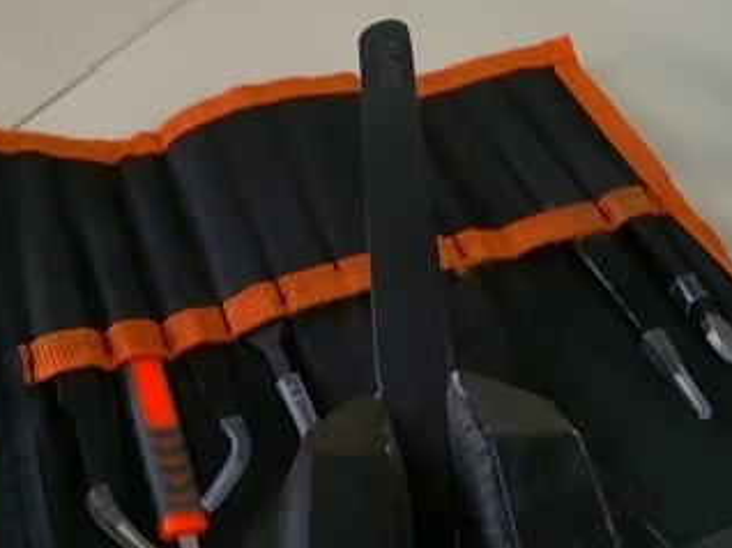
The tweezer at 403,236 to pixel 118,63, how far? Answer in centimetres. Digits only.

19.4

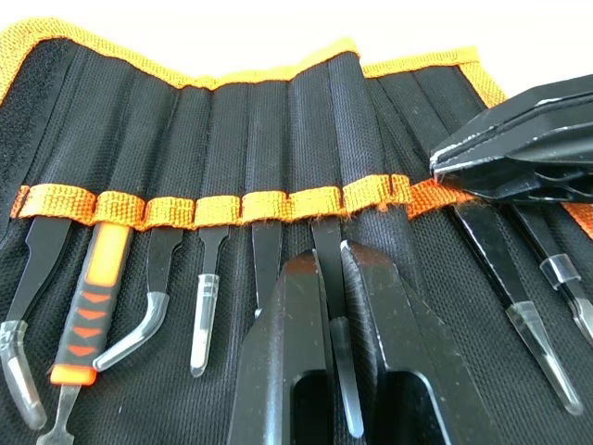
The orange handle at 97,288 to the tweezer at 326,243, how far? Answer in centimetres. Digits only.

6.3

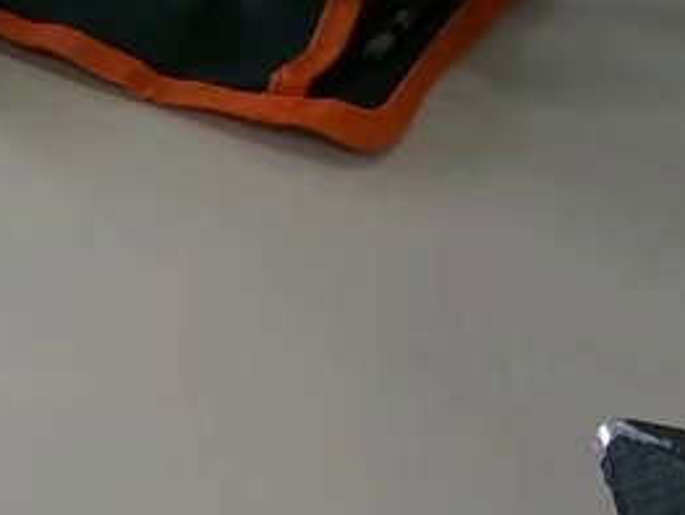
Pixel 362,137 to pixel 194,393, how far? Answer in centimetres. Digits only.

9.3

